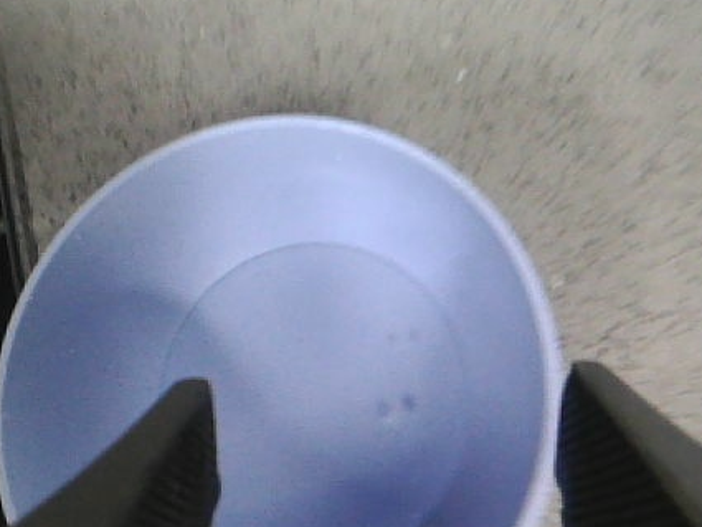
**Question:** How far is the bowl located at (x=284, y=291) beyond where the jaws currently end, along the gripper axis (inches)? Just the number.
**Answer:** 6.2

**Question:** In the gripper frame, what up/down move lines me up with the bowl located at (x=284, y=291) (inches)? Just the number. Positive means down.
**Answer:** 2.2

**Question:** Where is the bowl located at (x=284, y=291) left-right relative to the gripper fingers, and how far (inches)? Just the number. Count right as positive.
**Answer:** -1.4

